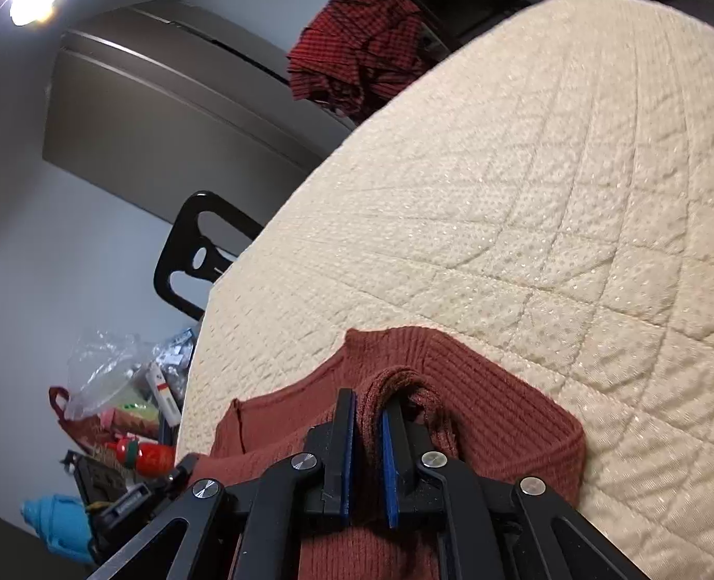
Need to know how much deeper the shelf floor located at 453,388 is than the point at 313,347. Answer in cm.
I don't see any shelf floor in this image.

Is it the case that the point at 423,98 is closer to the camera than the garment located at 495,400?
no

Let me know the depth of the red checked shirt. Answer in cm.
I'd say 71.2 cm.

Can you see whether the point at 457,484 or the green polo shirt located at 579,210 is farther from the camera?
I can't answer that: there isn't a green polo shirt in the photo.

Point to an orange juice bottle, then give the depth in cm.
The camera can't see the orange juice bottle from here.

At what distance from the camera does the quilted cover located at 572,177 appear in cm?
12.3 cm.

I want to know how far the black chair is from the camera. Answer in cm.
It's about 80.4 cm away.

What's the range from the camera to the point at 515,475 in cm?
8.6 cm.

